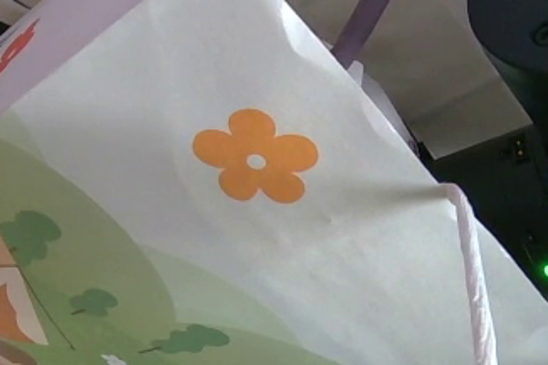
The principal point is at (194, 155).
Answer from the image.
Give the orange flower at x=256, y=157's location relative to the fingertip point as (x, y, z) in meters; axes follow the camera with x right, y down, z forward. [0.011, -0.029, 0.040]
